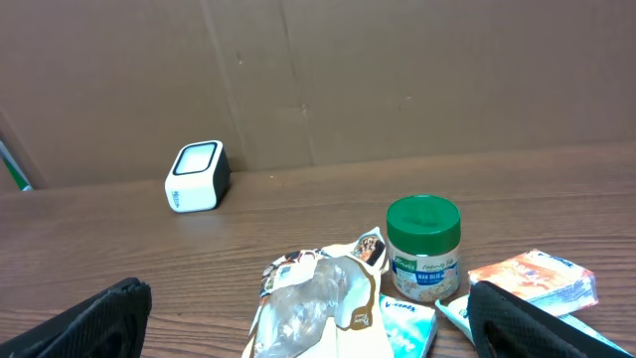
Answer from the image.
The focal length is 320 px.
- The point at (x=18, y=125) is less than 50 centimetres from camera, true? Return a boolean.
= false
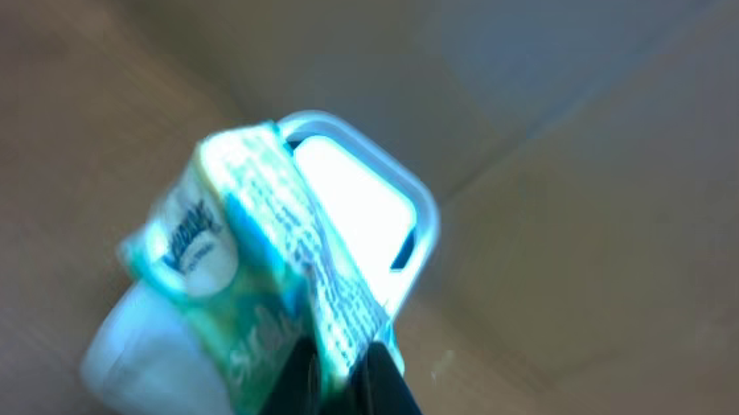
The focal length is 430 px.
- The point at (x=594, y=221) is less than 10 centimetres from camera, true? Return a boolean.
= false
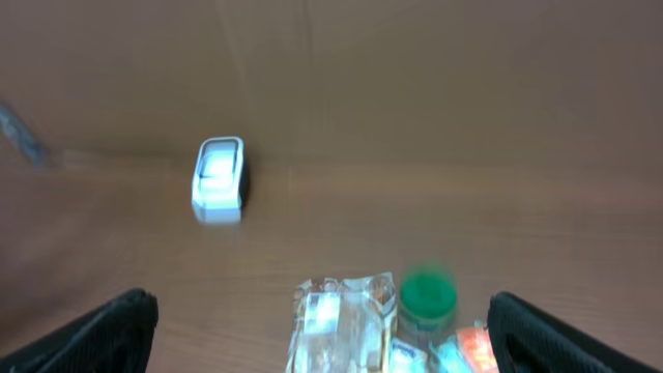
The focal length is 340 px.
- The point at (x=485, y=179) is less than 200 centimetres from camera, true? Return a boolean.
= true
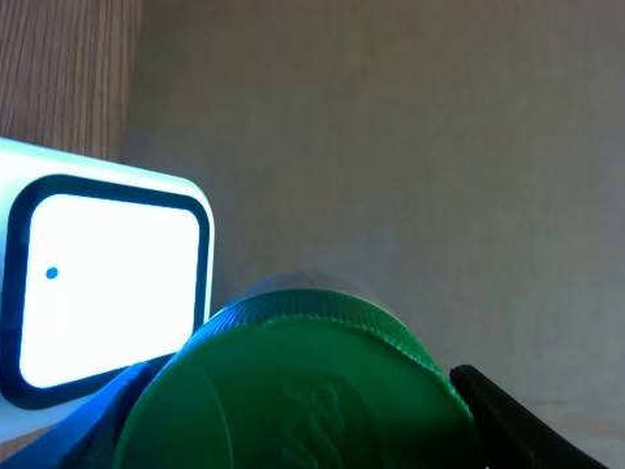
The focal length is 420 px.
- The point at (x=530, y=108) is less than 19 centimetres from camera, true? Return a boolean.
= false
